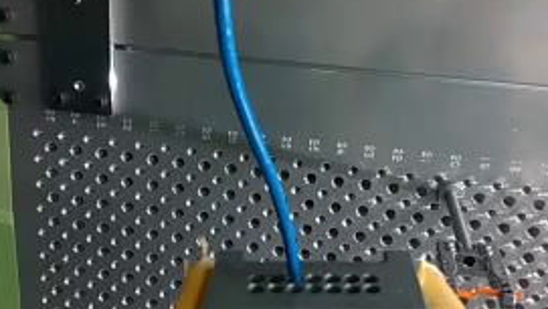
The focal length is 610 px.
Depth estimate for point (176, 108), please. Measure in cm. Answer in JSON.
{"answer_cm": 44.8}

How far into the scene is point (257, 223), counting from the camera (cm)? Answer in JSON.
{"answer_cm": 46.1}

Looking at this photo, what's the depth of point (120, 213) (cm)? Answer in JSON.
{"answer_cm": 47.5}

Point (207, 83) is how far from the camera (cm)? Answer in JSON.
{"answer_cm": 43.9}

Is point (540, 97) or is point (114, 172) the farther one from the camera? Answer in JSON.
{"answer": "point (114, 172)"}

Checking: how far is point (51, 263) from my camera right now (cm)? Answer in JSON.
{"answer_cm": 49.8}

